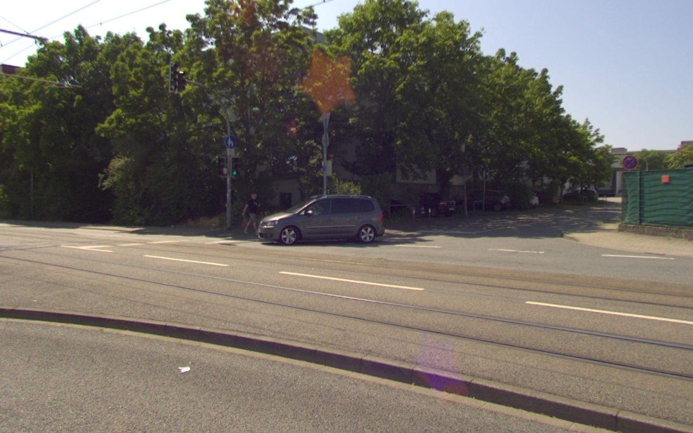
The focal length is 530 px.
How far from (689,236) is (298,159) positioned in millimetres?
16087

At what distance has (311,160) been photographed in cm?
2663

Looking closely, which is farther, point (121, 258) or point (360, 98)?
point (360, 98)

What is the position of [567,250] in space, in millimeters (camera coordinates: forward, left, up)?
(15516, -6242, -939)

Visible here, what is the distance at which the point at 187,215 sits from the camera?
2772 cm

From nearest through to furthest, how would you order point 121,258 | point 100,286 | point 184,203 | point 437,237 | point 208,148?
point 100,286 → point 121,258 → point 437,237 → point 208,148 → point 184,203

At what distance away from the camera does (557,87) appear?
34241 millimetres

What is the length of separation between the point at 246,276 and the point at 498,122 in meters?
30.1

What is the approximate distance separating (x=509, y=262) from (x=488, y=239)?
257 inches

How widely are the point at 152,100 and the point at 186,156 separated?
3463mm

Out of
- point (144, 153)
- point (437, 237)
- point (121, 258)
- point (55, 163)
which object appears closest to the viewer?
point (121, 258)

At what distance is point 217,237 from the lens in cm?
2209

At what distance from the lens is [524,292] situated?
807 cm

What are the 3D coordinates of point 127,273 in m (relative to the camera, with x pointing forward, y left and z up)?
(10.00, 4.18, -1.05)

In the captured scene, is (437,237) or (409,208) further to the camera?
(409,208)

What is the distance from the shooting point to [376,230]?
18294mm

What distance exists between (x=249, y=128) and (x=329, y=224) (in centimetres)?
1087

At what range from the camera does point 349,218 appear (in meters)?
17.9

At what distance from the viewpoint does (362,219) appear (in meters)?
18.1

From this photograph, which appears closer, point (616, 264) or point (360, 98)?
point (616, 264)

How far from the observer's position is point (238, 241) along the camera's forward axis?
68.0 ft

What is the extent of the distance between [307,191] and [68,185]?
16627mm

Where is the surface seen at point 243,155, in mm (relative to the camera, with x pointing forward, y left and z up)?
(26495, 5222, 2965)
